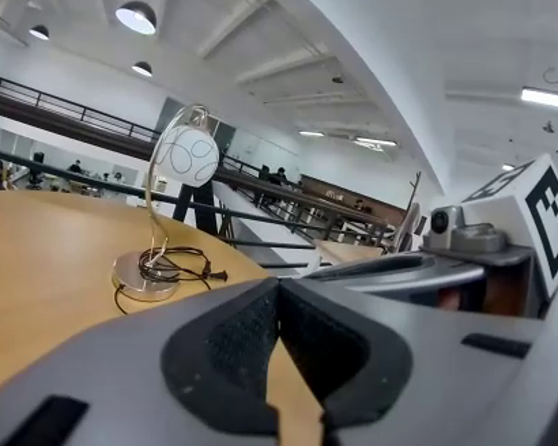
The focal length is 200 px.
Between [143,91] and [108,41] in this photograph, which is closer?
[108,41]

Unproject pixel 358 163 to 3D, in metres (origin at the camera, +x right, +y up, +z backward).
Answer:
(2.601, 1.844, -6.211)

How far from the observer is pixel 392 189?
5567mm

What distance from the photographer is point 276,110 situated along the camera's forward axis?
19.645 ft

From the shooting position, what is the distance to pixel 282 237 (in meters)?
4.293

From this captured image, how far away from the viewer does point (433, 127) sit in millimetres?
2797

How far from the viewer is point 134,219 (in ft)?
2.104

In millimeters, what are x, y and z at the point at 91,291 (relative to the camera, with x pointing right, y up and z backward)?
(-354, -151, -314)

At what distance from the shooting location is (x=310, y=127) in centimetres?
621.5

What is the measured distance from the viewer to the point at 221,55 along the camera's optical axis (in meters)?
4.071

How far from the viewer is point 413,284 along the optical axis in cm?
10.0

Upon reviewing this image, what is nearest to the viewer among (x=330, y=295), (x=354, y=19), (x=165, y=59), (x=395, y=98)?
(x=330, y=295)

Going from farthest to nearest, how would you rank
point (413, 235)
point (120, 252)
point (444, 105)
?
point (444, 105), point (413, 235), point (120, 252)

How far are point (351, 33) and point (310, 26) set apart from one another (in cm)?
33.8

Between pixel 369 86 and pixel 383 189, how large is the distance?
471.7 cm

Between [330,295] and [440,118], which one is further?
[440,118]

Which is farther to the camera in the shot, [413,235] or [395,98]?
[413,235]

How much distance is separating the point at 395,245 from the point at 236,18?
4570 millimetres

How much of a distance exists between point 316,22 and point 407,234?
2.369 metres

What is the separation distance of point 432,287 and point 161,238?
0.699 metres

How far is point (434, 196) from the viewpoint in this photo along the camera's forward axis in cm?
466.1

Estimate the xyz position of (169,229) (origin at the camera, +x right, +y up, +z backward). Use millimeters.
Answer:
(-401, -34, -707)

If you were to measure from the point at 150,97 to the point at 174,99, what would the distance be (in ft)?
2.572
